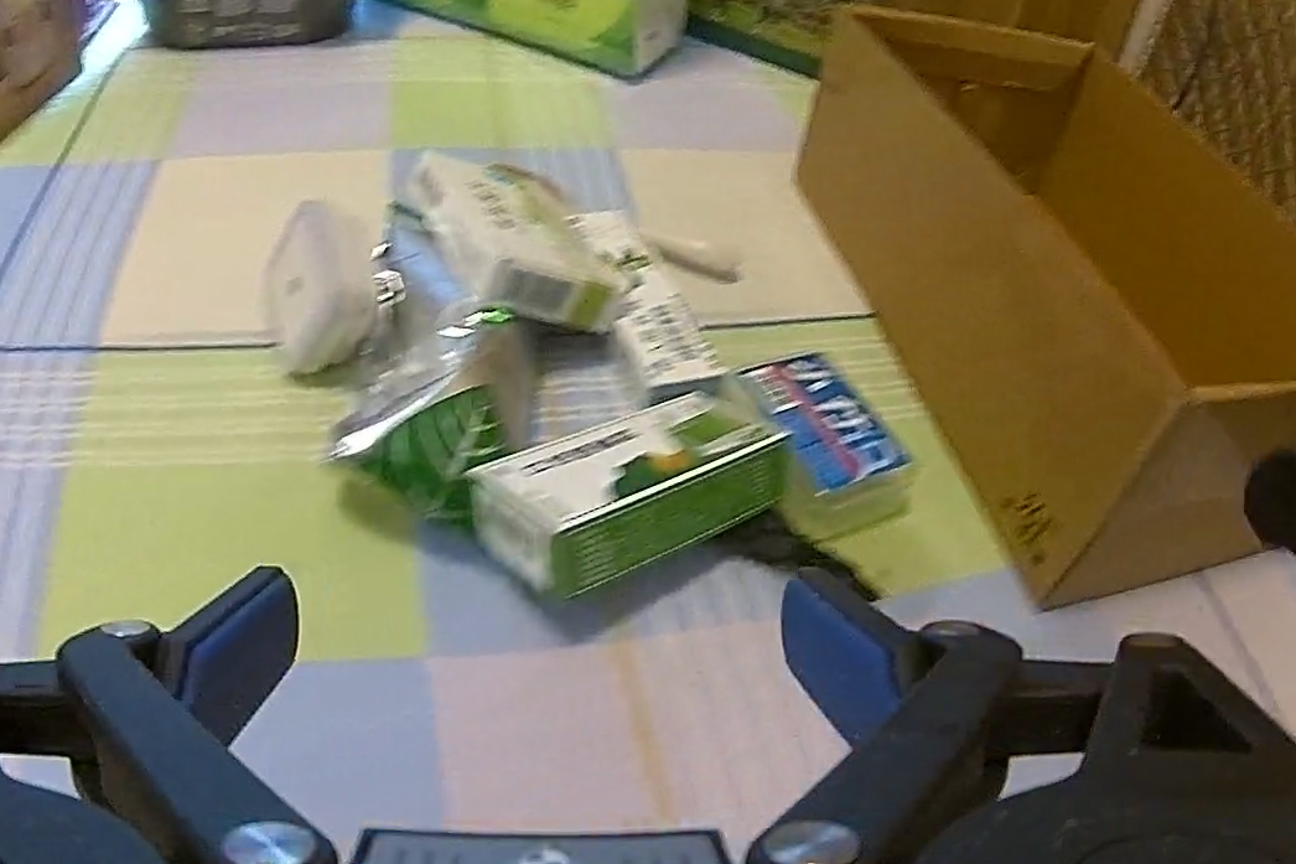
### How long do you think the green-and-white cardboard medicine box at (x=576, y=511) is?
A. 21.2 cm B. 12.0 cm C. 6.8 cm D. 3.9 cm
B.

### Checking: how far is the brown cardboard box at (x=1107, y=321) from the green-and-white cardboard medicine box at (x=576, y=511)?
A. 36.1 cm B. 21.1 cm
B.

